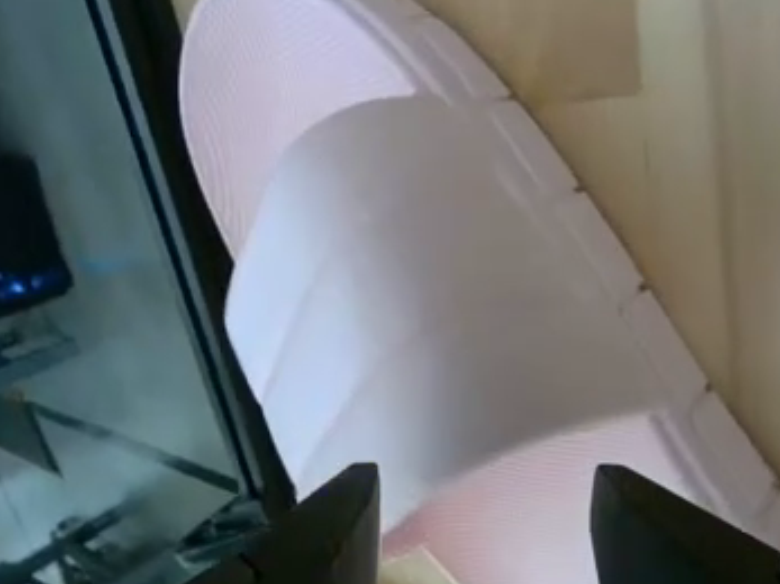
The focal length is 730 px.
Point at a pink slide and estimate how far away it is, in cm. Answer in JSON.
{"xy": [459, 349], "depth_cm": 13.1}
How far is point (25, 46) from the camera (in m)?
2.140
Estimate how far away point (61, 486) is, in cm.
385.8
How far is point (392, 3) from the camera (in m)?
0.154
